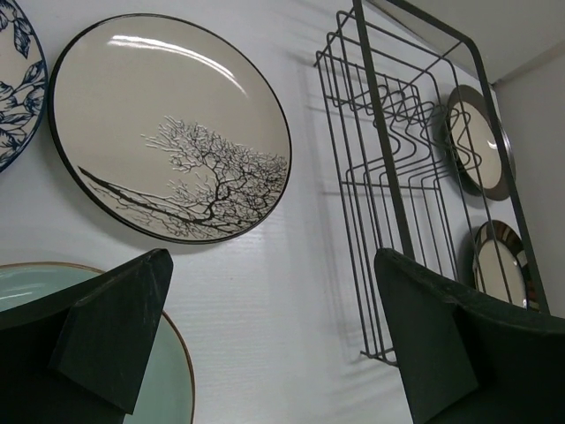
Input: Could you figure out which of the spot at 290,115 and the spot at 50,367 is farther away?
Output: The spot at 290,115.
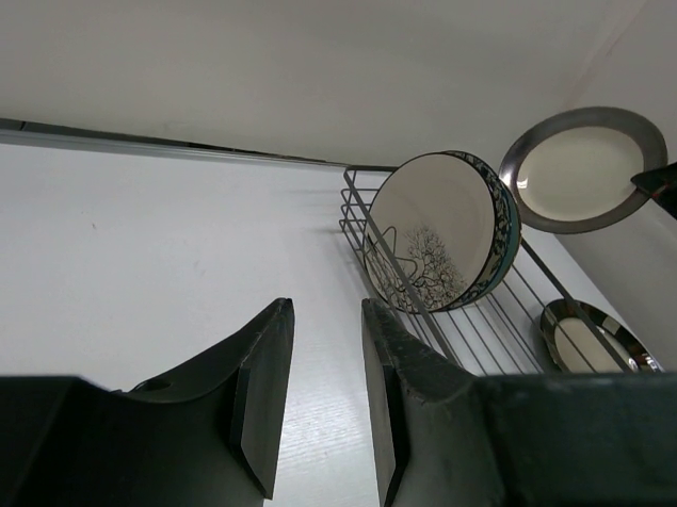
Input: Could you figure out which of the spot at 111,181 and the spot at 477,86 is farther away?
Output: The spot at 477,86.
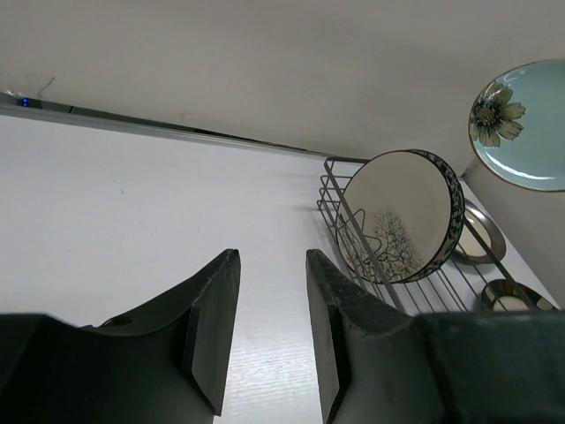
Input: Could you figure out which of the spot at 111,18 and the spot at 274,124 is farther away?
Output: The spot at 274,124.
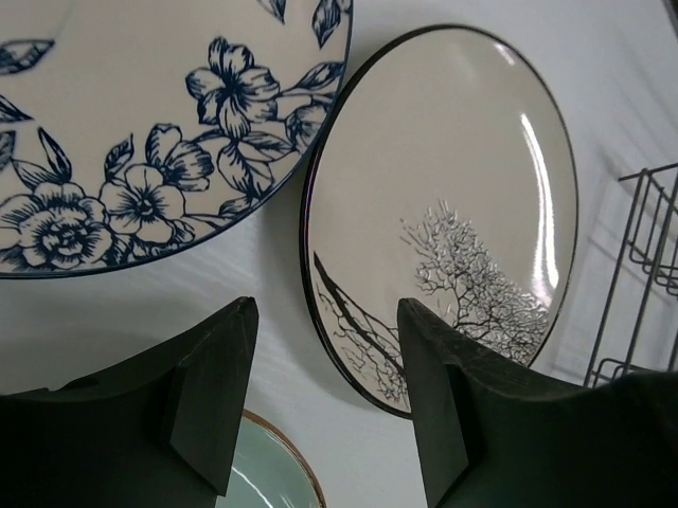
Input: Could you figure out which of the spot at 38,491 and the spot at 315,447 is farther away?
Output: The spot at 315,447.
